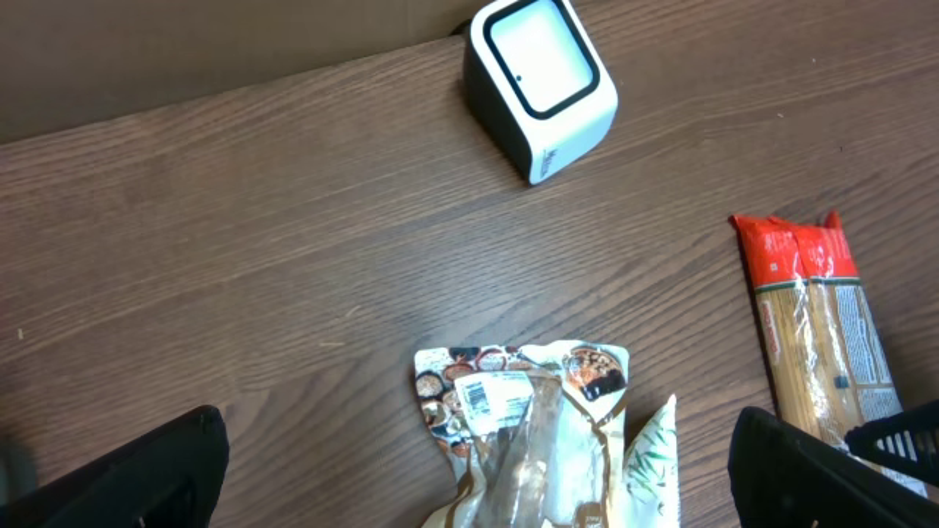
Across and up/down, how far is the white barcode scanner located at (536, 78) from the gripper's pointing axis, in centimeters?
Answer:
right by 4.8 centimeters; up by 4.2 centimeters
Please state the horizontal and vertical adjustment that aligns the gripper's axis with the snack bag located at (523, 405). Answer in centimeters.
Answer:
right by 3.4 centimeters; down by 14.8 centimeters
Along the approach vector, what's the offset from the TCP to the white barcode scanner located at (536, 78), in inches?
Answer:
12.0 inches
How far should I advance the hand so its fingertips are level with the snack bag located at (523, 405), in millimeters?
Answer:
170 millimeters
